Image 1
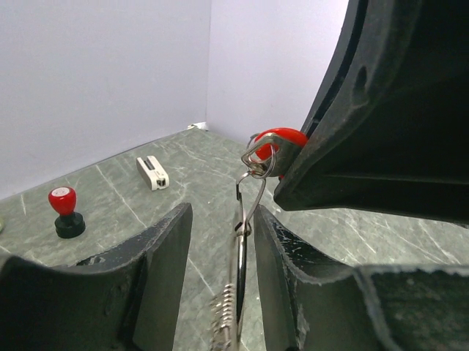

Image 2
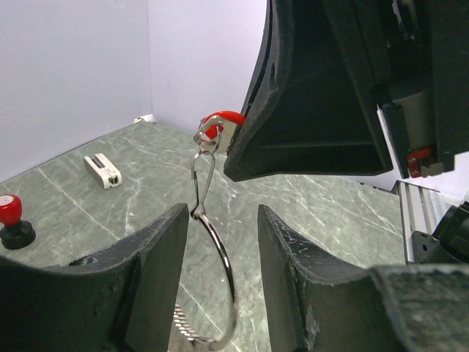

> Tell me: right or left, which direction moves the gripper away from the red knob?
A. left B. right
B. right
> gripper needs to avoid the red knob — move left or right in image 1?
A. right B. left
A. right
